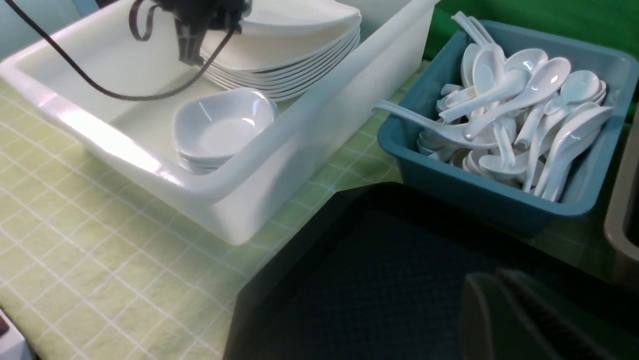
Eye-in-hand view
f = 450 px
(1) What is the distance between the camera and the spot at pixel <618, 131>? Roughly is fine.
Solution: About 50 cm.
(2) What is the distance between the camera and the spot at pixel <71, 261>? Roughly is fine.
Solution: About 54 cm.
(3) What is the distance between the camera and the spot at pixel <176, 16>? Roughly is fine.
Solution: About 50 cm.
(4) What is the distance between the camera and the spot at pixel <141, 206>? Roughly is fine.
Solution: About 59 cm.
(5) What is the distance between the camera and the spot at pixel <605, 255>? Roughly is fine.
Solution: About 50 cm.
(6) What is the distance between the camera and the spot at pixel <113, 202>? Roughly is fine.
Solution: About 60 cm.
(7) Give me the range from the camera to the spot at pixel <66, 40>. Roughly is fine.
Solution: About 62 cm.
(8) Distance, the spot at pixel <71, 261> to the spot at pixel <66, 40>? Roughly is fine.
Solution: About 30 cm.
